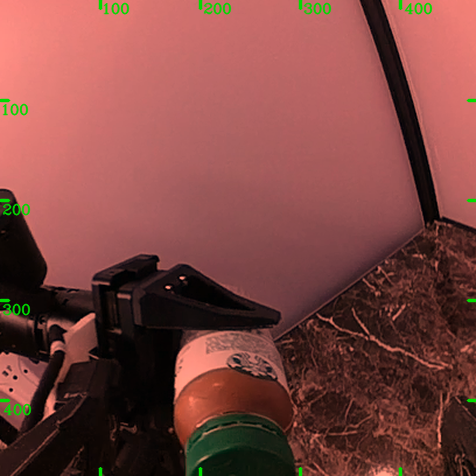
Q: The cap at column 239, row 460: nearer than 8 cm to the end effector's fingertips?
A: Yes
